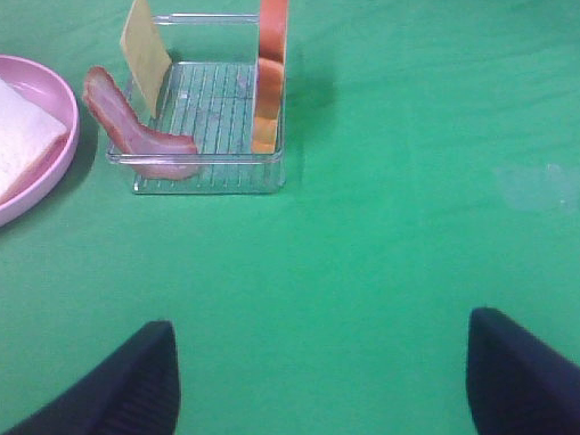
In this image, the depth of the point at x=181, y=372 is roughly 0.374 m.
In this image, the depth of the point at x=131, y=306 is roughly 0.405 m.
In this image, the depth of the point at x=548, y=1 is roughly 0.631 m.
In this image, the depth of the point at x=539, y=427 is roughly 0.088 m.
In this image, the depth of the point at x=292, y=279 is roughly 0.415 m.
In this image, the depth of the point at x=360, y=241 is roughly 0.435 m.
